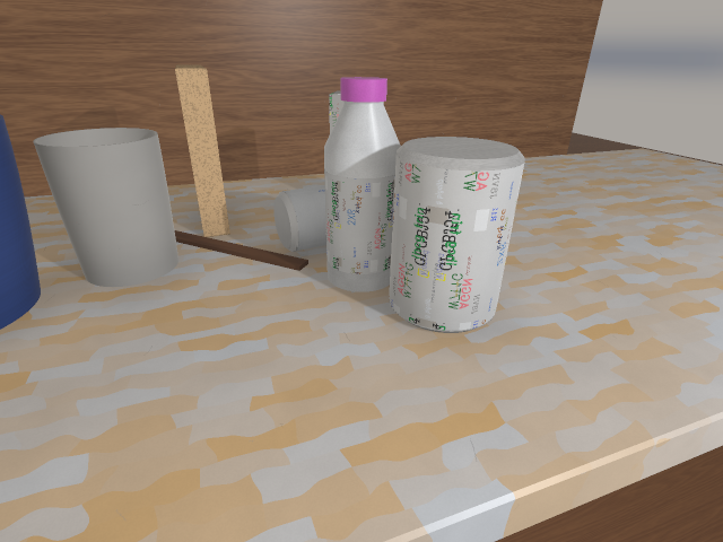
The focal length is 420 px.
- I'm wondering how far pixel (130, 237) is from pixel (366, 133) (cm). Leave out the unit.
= 18
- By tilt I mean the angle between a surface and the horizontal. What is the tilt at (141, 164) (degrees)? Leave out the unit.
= 89
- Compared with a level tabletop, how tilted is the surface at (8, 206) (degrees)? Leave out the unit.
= 84
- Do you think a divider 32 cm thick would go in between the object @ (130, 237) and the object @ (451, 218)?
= no
